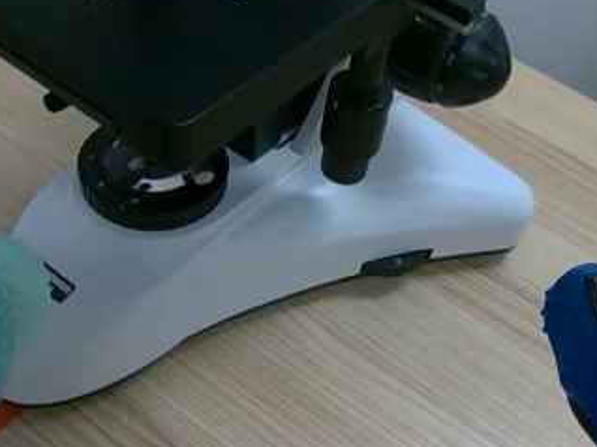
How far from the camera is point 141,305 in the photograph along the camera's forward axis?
1.025ft

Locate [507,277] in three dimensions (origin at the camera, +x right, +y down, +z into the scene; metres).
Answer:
(0.122, 0.031, 0.421)

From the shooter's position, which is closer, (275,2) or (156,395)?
(275,2)

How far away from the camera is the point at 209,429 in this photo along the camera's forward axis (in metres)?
0.338

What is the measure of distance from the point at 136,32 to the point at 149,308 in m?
0.131

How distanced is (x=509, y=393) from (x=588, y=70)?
1212 millimetres

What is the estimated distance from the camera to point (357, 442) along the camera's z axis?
341 millimetres

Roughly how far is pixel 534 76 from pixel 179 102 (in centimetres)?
42.7

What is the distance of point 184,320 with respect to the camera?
33.5 cm

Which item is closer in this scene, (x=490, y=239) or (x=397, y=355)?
(x=397, y=355)

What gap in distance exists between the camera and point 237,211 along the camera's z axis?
13.16 inches

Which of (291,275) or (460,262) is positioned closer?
(291,275)

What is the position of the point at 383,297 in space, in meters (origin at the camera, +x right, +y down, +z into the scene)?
(0.047, 0.041, 0.401)

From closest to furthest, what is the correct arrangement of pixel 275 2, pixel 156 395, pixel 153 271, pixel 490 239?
pixel 275 2, pixel 153 271, pixel 156 395, pixel 490 239

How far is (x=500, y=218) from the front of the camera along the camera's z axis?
15.82 inches

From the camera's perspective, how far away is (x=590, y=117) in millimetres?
537

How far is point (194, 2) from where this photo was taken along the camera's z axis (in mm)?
235

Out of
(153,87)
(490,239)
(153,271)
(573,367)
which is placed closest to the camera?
(573,367)

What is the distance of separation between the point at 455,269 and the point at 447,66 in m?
0.136

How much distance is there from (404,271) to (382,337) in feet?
0.127

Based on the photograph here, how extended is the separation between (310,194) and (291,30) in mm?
134

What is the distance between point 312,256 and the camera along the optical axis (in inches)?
14.20

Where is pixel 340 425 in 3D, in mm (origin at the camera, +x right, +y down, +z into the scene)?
(20, 97, 347)
